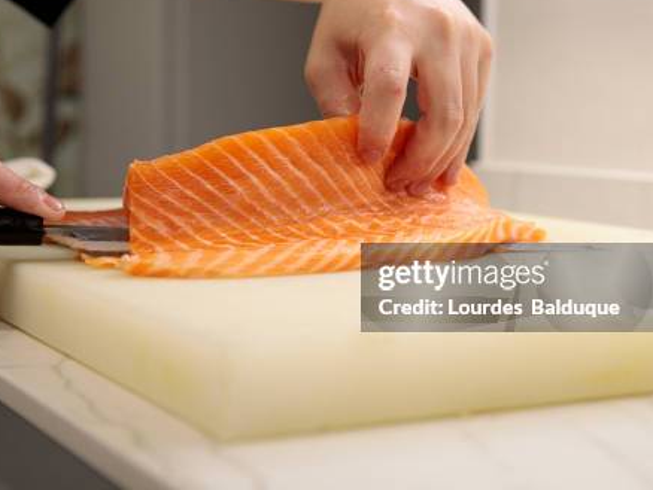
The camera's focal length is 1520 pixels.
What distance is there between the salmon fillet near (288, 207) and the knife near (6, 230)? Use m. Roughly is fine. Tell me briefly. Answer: Just about 0.17 m.
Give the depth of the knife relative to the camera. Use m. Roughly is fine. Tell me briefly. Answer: Roughly 0.86 m.
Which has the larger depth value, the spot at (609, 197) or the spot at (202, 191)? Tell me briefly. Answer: The spot at (609, 197) is further away.
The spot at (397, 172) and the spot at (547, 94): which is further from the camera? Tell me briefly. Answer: The spot at (547, 94) sits farther back.
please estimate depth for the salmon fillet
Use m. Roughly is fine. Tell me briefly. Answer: Roughly 0.91 m from the viewpoint.
